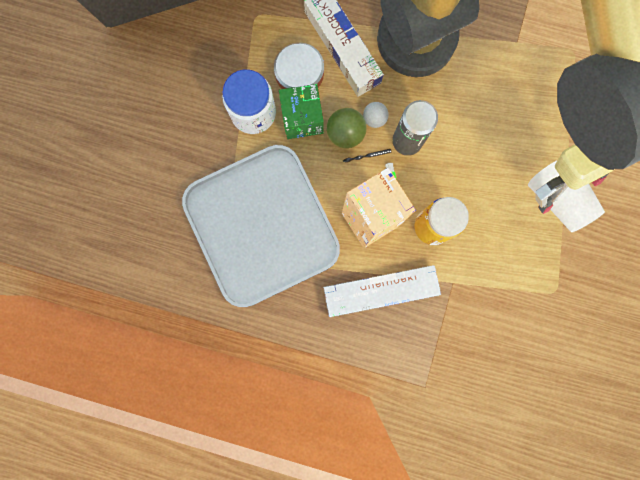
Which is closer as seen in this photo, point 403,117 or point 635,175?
point 403,117

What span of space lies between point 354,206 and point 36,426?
4.506 ft

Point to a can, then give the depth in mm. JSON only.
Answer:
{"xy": [414, 127], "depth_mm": 847}

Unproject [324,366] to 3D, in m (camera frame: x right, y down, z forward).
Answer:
(0.013, 0.373, 1.682)

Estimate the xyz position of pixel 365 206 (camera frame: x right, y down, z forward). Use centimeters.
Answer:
(6.2, -4.5, 77.4)

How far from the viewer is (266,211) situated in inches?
38.07

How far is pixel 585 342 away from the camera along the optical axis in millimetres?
1689

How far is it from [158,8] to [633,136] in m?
0.81

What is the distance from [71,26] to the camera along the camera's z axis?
1004 mm

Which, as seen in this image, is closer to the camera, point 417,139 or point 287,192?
point 417,139

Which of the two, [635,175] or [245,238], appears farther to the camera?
[635,175]

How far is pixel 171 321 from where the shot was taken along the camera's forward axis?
169.6 cm

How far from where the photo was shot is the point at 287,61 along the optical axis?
960mm

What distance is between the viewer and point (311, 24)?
3.293 ft

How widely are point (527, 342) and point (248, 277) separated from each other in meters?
1.06

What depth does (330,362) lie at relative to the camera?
1684 millimetres

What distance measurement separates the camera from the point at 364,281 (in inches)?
36.21

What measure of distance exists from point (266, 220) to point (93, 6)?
1.413 feet
